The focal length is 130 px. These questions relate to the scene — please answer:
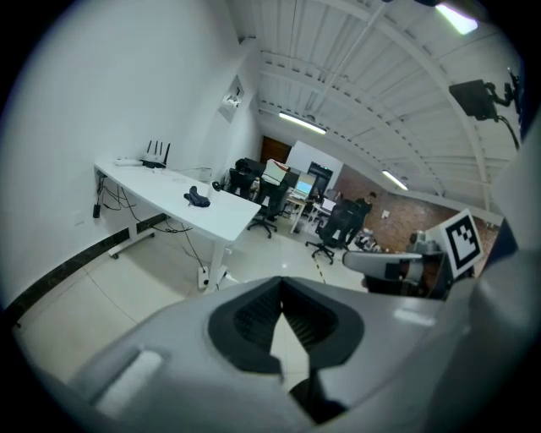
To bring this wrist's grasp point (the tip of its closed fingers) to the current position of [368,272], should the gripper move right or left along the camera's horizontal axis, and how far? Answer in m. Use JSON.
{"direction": "right", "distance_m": 0.104}

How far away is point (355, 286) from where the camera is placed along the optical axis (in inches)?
64.72

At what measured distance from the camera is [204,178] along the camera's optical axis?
1.698 metres

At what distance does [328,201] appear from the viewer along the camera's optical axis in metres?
2.875

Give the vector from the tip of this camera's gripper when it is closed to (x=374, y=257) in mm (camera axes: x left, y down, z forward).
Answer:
(-109, -2, 14)

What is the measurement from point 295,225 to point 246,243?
4.062ft

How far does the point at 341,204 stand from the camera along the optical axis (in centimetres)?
184.8

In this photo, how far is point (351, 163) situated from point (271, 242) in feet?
12.456

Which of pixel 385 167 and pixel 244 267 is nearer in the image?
pixel 244 267

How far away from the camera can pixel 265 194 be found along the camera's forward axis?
6.640 ft

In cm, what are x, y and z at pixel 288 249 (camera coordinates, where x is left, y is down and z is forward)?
(-20.4, 58.1, 204.3)

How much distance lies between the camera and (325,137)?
11.289ft

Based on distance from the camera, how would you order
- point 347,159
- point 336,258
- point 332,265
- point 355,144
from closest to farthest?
point 332,265 < point 336,258 < point 355,144 < point 347,159

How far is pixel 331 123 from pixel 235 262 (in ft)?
11.996

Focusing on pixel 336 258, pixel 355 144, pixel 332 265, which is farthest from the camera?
pixel 355 144

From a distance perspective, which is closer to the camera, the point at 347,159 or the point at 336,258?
the point at 336,258

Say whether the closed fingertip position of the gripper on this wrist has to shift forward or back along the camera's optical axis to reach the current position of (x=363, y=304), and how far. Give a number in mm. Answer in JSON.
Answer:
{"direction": "back", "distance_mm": 58}

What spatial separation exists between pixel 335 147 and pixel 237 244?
397.2 centimetres

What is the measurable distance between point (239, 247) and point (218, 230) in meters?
1.248

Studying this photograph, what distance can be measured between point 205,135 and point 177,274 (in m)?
1.546

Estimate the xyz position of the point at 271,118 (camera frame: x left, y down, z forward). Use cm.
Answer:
(13.8, -288.7, 333.4)

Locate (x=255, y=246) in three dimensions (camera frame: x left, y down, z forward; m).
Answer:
(0.290, 0.461, 1.746)

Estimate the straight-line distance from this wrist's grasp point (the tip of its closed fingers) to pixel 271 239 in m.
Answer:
2.045

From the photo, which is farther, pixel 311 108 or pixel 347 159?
pixel 347 159

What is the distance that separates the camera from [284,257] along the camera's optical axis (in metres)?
1.765

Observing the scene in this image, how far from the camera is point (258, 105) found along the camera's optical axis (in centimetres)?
283.7

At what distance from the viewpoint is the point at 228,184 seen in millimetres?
2533
